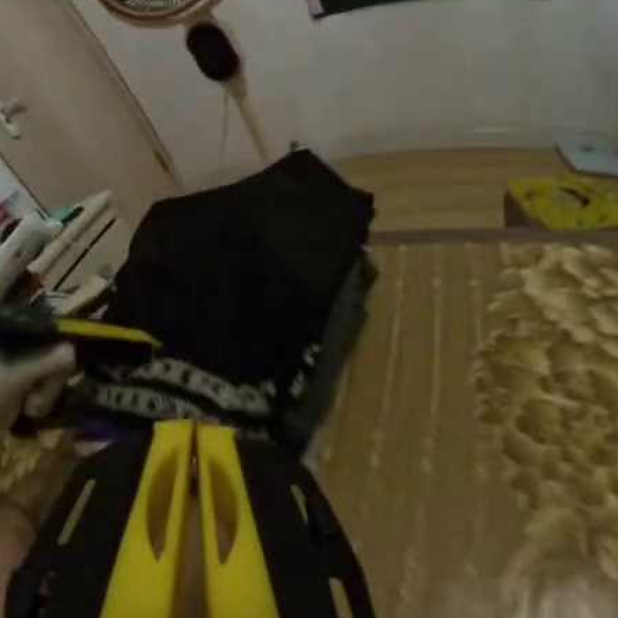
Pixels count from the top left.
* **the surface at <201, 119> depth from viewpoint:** 247 cm.
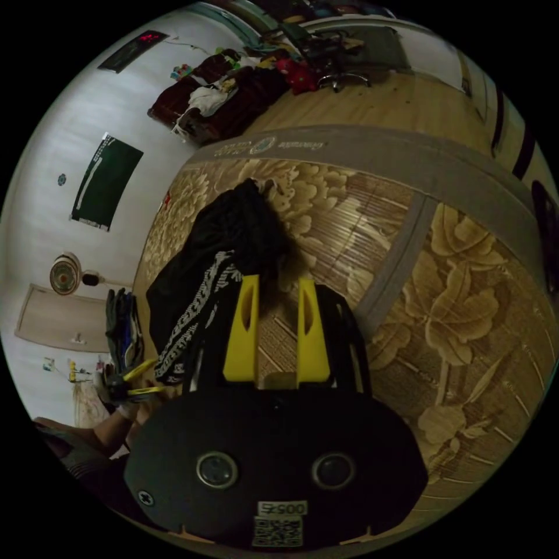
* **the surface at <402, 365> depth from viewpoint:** 14 cm.
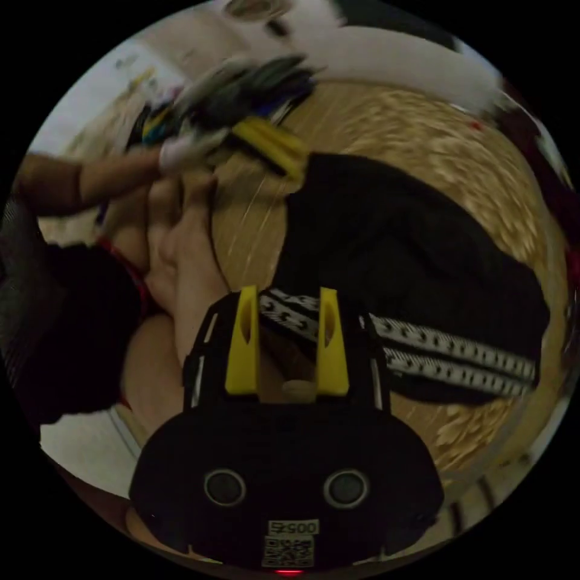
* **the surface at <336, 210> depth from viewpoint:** 28 cm.
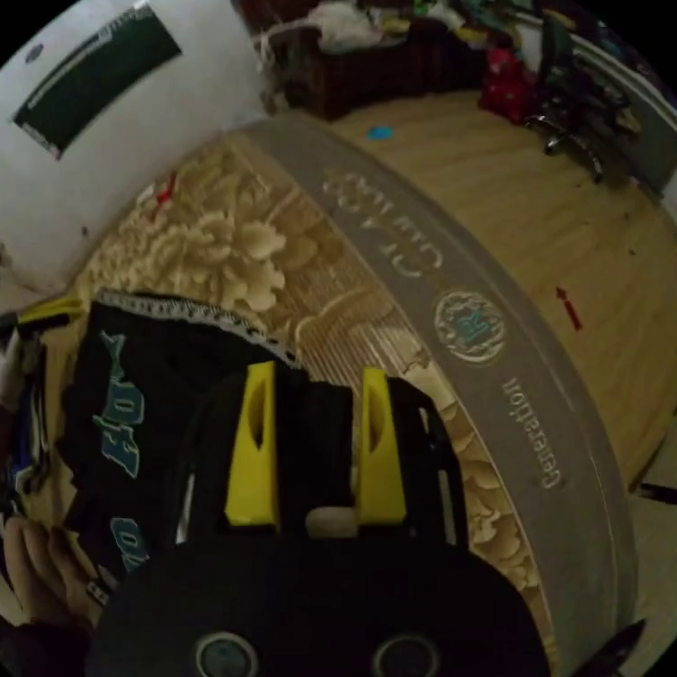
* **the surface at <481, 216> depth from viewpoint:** 29 cm.
